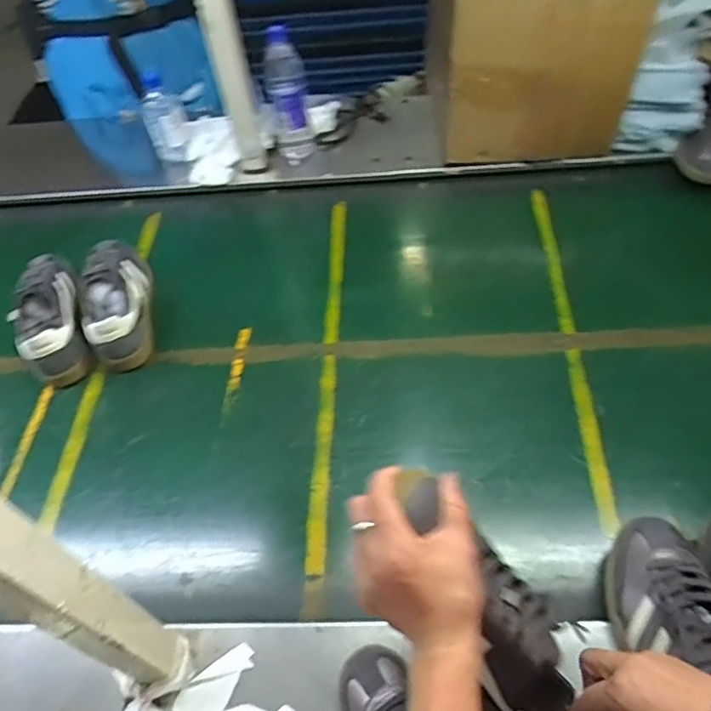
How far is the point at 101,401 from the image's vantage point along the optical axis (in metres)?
0.92

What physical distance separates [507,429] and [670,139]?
754 millimetres

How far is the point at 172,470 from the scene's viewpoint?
835 mm

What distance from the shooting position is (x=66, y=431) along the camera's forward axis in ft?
2.90

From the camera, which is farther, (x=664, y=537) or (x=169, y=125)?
(x=169, y=125)

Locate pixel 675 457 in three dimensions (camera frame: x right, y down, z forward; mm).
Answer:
(653, 209, 1262)

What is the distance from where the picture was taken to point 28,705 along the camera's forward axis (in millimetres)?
638

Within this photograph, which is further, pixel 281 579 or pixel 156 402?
pixel 156 402

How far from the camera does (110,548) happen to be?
75.1 cm

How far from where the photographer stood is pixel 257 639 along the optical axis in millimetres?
664

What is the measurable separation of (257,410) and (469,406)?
30.2 centimetres

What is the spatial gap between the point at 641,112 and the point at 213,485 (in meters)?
1.39

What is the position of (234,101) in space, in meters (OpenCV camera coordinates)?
(-0.209, -0.438, 1.068)

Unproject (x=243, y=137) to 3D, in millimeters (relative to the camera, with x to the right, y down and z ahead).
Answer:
(-203, -395, 1121)

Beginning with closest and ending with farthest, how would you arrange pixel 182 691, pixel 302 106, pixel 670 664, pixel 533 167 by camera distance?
pixel 670 664 → pixel 182 691 → pixel 302 106 → pixel 533 167

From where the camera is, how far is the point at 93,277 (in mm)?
913

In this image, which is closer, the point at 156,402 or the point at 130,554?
the point at 130,554

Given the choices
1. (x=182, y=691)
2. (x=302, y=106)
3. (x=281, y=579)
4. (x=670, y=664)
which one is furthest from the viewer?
(x=302, y=106)

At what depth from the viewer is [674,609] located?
583 millimetres

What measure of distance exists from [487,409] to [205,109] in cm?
90.8

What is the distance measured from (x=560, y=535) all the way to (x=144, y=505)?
20.61 inches

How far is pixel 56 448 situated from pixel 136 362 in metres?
0.17

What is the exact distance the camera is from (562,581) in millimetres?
703
